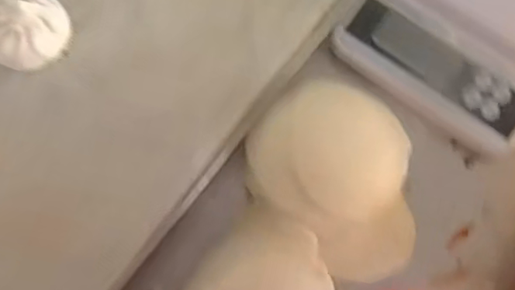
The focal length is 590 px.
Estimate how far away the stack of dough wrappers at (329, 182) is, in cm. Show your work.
Opposite edges: (334, 80), (336, 280)
Actual span ≈ 13.4 cm
Span in pixels = √((336 - 334)² + (280 - 80)²) = 200 px
Depth = focal length · actual span / span in pixels = 590 · 13.4 / 200 = 39.5 cm
